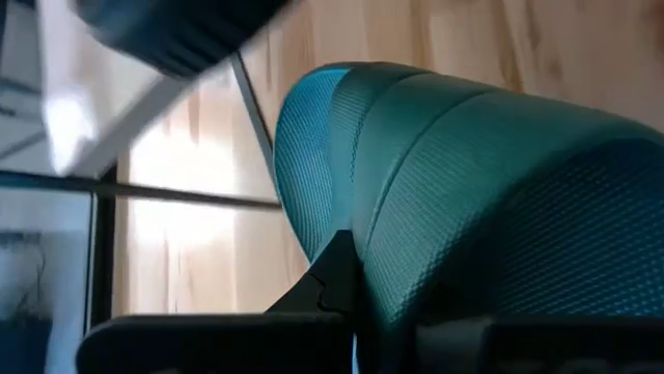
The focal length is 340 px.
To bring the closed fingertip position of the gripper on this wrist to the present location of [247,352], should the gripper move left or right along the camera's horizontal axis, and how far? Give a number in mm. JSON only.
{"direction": "left", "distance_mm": 19}

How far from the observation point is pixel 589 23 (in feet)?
0.584

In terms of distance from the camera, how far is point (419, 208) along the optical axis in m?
0.072

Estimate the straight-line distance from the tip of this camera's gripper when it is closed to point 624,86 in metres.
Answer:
0.163

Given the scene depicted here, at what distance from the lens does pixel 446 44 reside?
221 mm

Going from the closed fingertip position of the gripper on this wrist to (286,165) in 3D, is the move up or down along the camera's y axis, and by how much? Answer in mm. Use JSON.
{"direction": "up", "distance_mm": 29}

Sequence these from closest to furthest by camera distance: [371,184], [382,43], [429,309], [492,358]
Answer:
1. [492,358]
2. [429,309]
3. [371,184]
4. [382,43]

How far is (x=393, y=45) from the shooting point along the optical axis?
241 mm

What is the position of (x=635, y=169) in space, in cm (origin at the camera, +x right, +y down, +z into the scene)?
(7.9, -0.5, 8.8)

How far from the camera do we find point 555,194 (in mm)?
98

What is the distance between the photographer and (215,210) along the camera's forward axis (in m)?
0.304

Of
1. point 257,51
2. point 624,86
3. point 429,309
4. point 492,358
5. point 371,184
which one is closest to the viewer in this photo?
point 492,358

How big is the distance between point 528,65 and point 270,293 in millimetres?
231

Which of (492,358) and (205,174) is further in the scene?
(205,174)

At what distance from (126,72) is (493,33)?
19.9 cm

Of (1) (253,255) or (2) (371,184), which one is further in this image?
(1) (253,255)

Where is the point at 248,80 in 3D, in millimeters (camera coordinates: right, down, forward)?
(-79, -100, 309)

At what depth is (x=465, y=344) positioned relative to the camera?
43 mm

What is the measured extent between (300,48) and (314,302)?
0.864 feet

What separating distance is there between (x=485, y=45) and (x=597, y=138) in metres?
0.166

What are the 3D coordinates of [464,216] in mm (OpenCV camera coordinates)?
(25, 5, 64)

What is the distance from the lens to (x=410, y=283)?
6.6 cm

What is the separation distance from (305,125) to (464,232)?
9.1cm

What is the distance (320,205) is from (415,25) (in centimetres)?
16.8

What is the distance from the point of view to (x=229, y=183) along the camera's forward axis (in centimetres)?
29.9

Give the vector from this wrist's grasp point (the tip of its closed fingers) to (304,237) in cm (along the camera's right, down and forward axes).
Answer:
(-2.2, 0.0, 2.6)
